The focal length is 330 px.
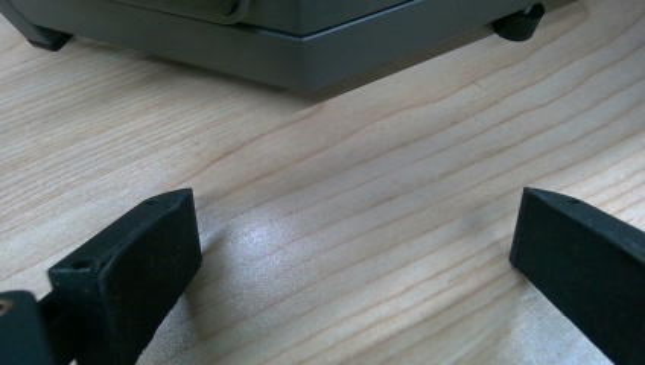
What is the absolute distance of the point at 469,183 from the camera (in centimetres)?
12.0

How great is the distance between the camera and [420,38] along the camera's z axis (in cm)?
12.3

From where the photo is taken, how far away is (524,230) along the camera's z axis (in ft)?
0.28

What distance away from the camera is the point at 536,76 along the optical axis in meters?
0.14

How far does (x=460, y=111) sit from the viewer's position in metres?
0.13

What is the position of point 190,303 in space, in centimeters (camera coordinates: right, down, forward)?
(-3.9, 3.6, 9.8)

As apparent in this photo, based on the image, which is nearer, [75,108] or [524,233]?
[524,233]

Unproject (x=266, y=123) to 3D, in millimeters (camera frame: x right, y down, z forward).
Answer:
(-22, -23, 128)

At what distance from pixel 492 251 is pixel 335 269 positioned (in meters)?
0.05

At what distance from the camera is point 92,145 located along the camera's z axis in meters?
0.12

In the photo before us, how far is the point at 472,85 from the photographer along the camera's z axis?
5.48 inches

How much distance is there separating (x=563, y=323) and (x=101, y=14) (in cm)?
17.9

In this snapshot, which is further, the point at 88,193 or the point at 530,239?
the point at 88,193

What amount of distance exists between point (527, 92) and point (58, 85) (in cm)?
19.6

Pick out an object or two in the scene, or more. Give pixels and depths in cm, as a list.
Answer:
- case (305, 53): 10.3 cm

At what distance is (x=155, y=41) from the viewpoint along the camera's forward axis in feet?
0.40

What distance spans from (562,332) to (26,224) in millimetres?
168
